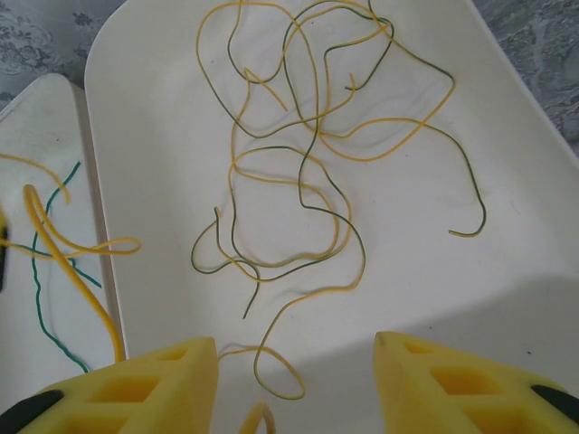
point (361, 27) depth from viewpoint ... 26.8 cm.
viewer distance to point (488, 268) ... 20.5 cm.
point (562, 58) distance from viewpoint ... 21.2 cm.
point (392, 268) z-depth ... 22.9 cm.
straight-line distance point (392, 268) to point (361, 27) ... 18.3 cm.
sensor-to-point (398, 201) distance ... 23.4 cm.
